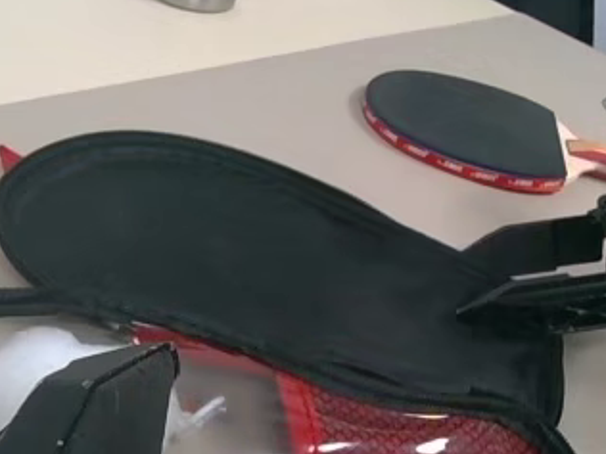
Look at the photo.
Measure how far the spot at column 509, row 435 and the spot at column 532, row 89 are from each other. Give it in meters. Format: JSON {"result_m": 0.435}
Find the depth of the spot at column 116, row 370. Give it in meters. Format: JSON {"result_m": 0.085}
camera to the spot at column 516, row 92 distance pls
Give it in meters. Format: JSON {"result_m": 0.637}
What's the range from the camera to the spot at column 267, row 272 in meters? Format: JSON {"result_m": 0.351}
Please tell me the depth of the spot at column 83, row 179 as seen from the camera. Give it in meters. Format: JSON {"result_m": 0.392}
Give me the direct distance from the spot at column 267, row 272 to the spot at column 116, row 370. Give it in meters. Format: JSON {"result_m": 0.266}
